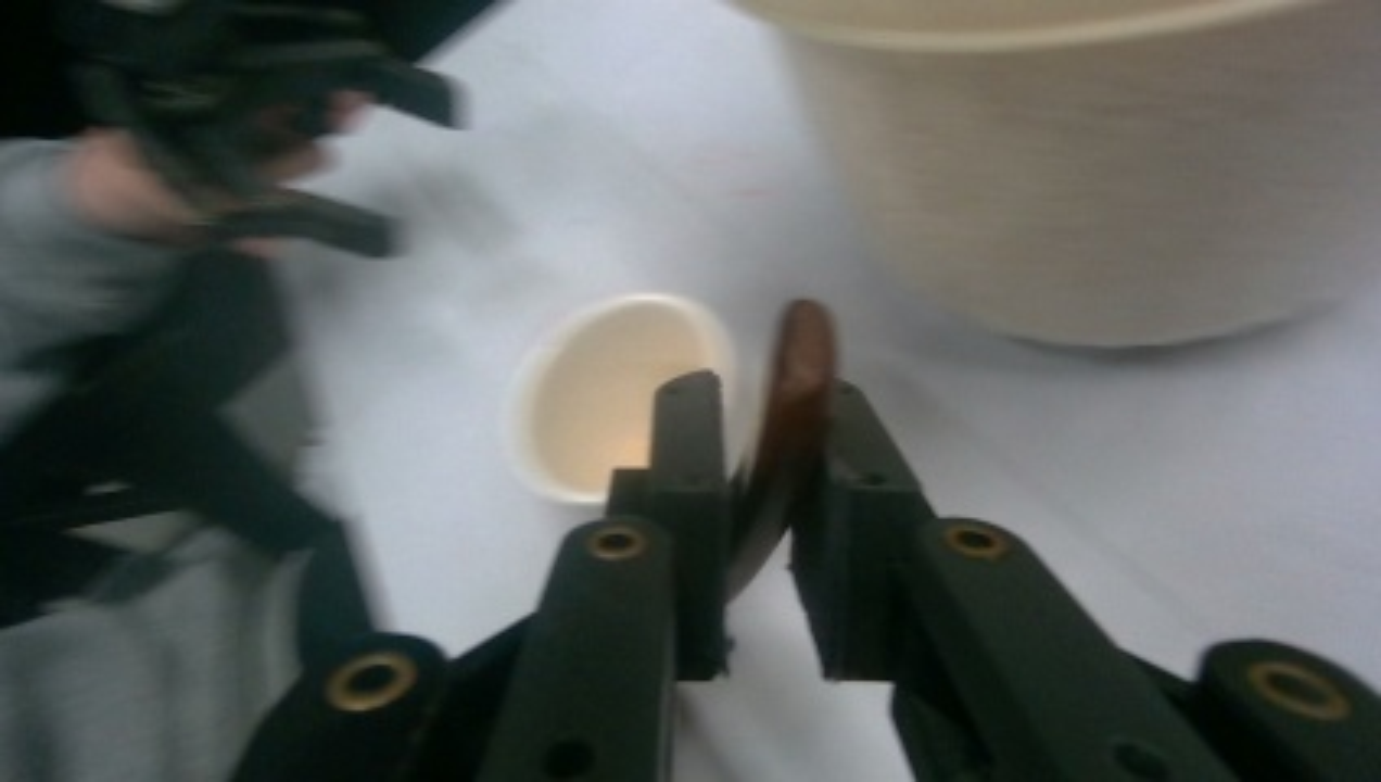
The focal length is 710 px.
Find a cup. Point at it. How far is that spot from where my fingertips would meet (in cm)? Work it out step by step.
Where the fingertips would meet: pixel (745, 431), depth ≈ 11.2 cm
Cup: pixel (610, 392), depth ≈ 21.9 cm
Ahead = object depth - fingertip depth = 21.9 - 11.2 = 10.7 cm
Right of the fingertips ≈ -3.3 cm
Down from the fingertips ≈ -0.6 cm
Distance = sqrt(ahead^2 + right^2 + down^2) = sqrt(10.7^2 + (-3.3)^2 + (-0.6)^2) = 11.2 cm
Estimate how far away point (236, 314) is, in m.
0.420
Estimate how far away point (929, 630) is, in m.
0.064
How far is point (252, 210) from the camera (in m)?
0.272
